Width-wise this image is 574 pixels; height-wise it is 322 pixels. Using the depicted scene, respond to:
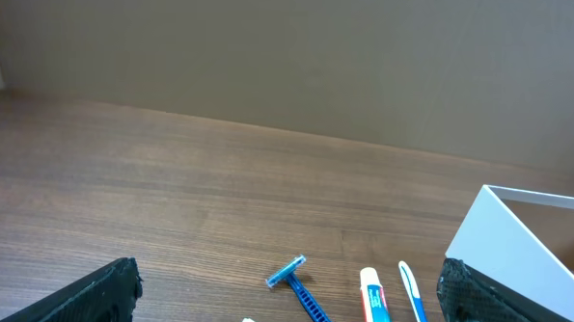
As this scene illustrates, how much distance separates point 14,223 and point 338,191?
1.249 feet

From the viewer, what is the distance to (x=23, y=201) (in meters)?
0.346

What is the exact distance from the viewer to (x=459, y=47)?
0.541 metres

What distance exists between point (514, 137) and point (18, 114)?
35.84 inches

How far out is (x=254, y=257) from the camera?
0.325m

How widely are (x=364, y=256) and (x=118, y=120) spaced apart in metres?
0.475

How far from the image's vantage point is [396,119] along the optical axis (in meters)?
0.612

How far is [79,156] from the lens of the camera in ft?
1.444

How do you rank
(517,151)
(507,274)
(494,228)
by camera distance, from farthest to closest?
(517,151)
(494,228)
(507,274)

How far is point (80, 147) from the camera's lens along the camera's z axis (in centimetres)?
46.1

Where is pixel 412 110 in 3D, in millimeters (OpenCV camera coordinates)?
(242, -98, 602)

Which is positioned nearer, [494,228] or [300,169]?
[494,228]

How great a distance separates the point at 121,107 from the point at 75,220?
333mm

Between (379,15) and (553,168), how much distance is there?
502 millimetres

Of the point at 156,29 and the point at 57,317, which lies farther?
the point at 156,29

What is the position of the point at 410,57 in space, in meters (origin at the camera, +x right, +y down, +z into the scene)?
(0.219, -0.184, 0.553)

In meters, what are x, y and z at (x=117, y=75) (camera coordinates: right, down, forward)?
(-0.320, -0.161, 0.591)

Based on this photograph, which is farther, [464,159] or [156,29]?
[464,159]

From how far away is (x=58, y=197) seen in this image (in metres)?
0.361

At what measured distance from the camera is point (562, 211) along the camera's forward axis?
0.336m

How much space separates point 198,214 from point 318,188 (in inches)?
6.97

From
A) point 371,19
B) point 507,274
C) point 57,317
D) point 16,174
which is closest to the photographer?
point 57,317

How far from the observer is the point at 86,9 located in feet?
1.762
